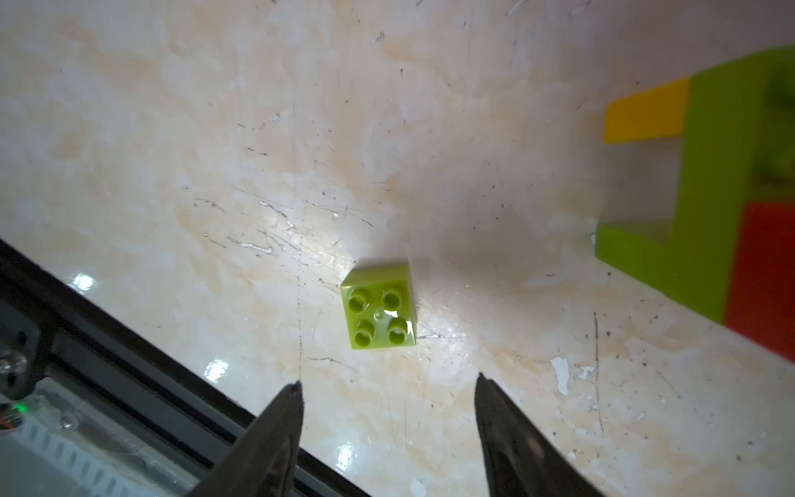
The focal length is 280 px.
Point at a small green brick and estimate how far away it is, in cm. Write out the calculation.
Pixel: (374, 288)
Opposite edges: (345, 311), (413, 304)
Size in pixels = sqrt((413 - 345)^2 + (311 - 304)^2) = 68 px
Actual size ≈ 3.1 cm
Distance = focal length * actual size / size in pixels = 280 * 3.1 / 68 = 12.8 cm
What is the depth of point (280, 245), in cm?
15.0
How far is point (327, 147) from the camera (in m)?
0.136
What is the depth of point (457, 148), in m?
0.128
